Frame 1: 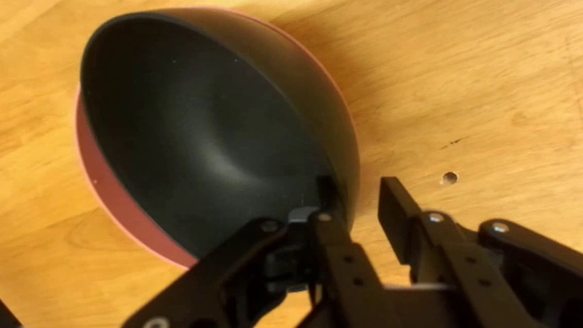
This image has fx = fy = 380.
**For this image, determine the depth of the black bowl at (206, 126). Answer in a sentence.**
In camera coordinates, the black bowl at (206, 126) has a depth of 0.247 metres.

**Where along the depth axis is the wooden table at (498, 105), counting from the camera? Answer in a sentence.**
The depth at the wooden table at (498, 105) is 0.233 metres.

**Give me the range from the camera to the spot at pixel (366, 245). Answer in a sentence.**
The depth at the spot at pixel (366, 245) is 0.299 metres.

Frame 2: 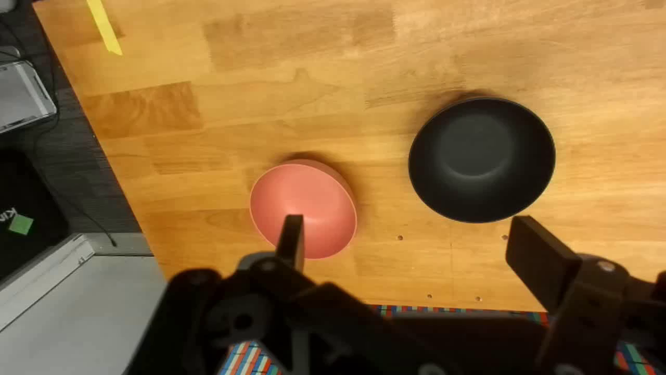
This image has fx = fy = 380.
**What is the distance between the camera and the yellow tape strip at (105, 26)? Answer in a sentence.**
From the lens, the yellow tape strip at (105, 26) is about 0.579 metres away.

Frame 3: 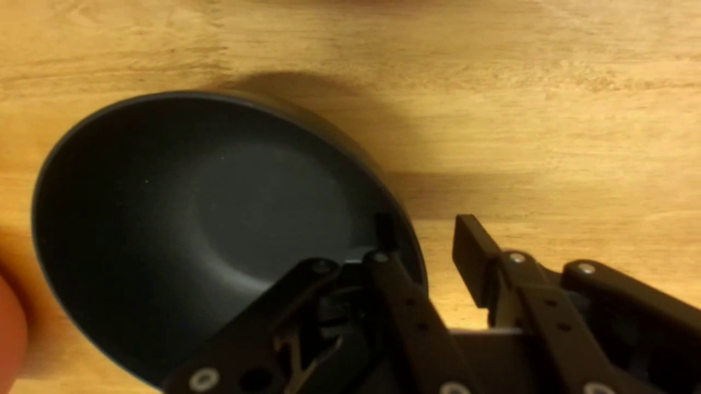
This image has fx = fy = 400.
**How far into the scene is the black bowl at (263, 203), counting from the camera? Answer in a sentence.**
The z-distance from the camera to the black bowl at (263, 203) is 0.229 metres.

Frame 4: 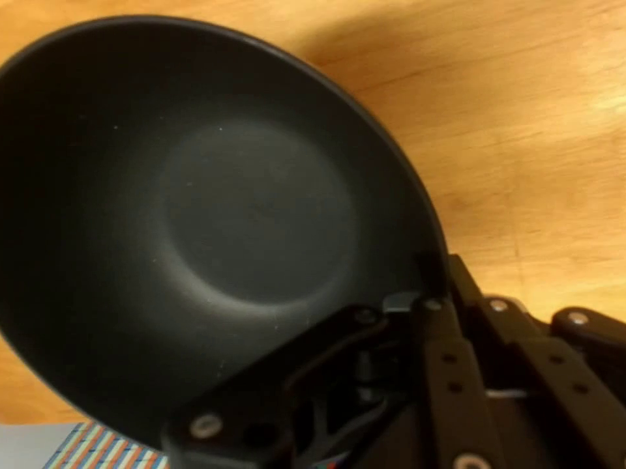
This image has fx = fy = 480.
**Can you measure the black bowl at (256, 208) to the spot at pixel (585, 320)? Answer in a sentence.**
The straight-line distance between the black bowl at (256, 208) and the spot at pixel (585, 320) is 0.147 metres.

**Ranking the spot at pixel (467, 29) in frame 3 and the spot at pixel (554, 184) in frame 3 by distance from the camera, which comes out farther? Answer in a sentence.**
Between the spot at pixel (467, 29) in frame 3 and the spot at pixel (554, 184) in frame 3, the greater distance from the camera belongs to the spot at pixel (554, 184) in frame 3.

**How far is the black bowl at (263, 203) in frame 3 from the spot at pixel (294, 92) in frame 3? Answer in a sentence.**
A string stretched from the black bowl at (263, 203) in frame 3 to the spot at pixel (294, 92) in frame 3 would measure 0.068 metres.

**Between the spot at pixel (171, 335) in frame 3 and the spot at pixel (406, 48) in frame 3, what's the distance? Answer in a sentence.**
Measured point to point, the spot at pixel (171, 335) in frame 3 and the spot at pixel (406, 48) in frame 3 are 0.200 metres apart.

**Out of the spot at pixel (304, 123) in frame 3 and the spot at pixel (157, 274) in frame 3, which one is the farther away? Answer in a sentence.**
Between the spot at pixel (304, 123) in frame 3 and the spot at pixel (157, 274) in frame 3, the object deeper in the scene is the spot at pixel (157, 274) in frame 3.

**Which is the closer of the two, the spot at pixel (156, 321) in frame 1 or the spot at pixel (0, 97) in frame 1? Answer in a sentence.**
Out of the spot at pixel (156, 321) in frame 1 and the spot at pixel (0, 97) in frame 1, closest to the camera is the spot at pixel (156, 321) in frame 1.

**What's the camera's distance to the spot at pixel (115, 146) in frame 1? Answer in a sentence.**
The camera sees the spot at pixel (115, 146) in frame 1 at a depth of 0.219 metres.

